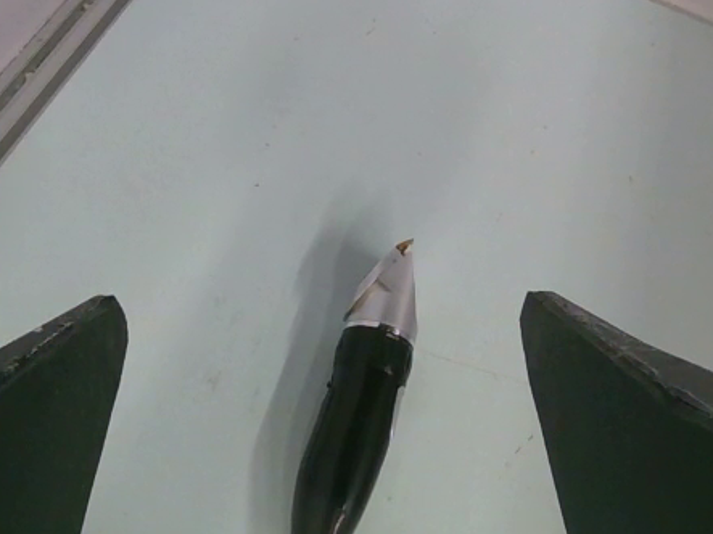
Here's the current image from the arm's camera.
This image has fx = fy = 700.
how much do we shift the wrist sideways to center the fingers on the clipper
1.3 centimeters to the right.

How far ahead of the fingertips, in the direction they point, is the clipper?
Roughly 4.7 centimeters.

